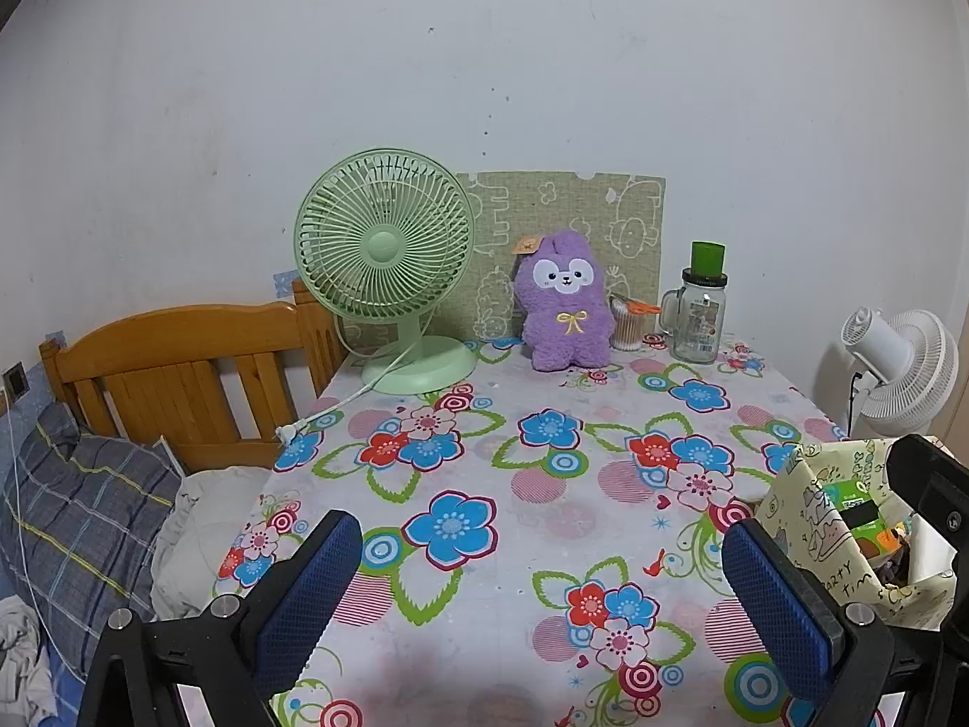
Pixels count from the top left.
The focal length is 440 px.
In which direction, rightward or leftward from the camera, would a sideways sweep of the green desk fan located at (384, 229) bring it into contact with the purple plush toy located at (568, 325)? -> Rightward
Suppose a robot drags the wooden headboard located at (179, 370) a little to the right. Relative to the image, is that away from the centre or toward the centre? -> Toward the centre
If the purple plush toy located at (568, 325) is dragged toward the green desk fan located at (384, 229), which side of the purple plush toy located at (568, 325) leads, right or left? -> Left
